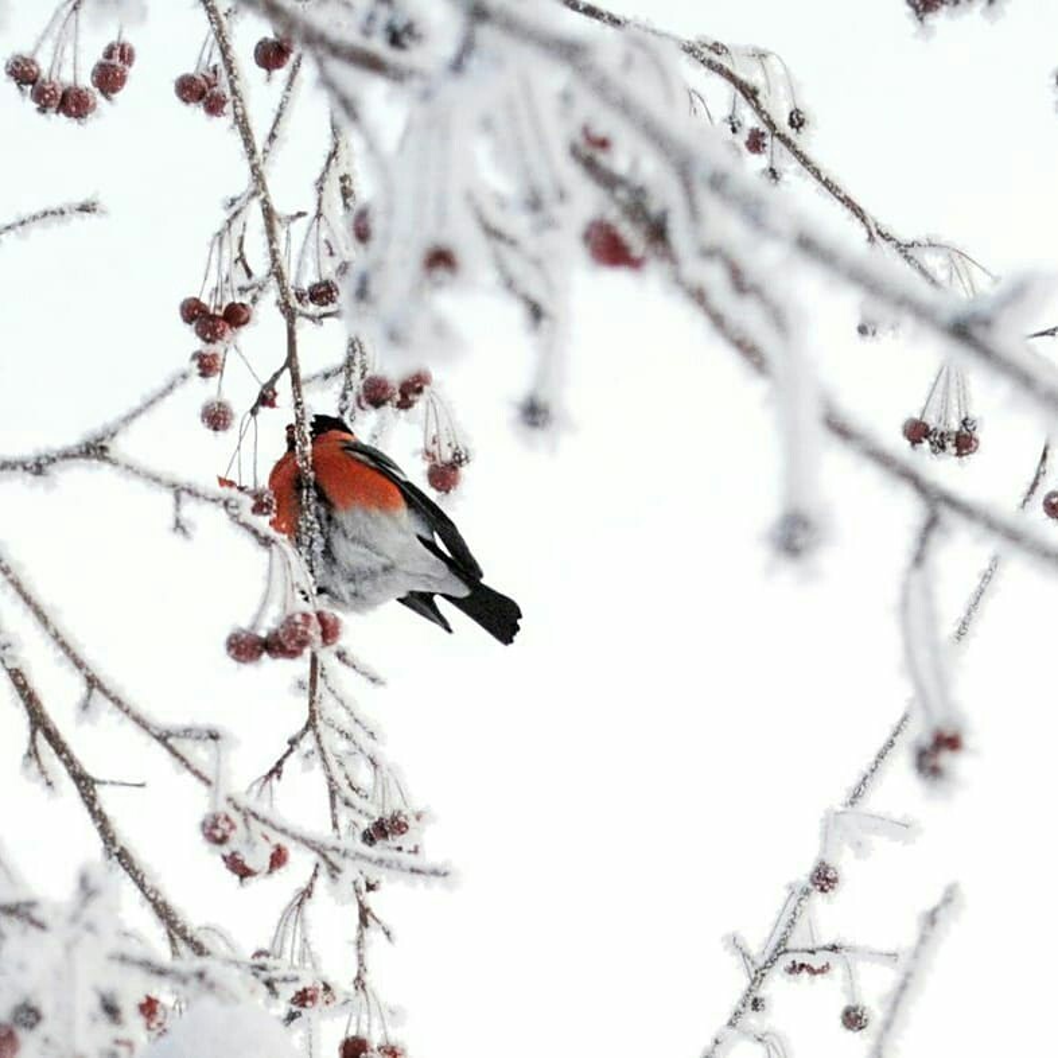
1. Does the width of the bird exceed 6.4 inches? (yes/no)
No
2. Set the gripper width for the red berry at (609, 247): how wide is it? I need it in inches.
0.4
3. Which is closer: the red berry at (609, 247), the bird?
red berry
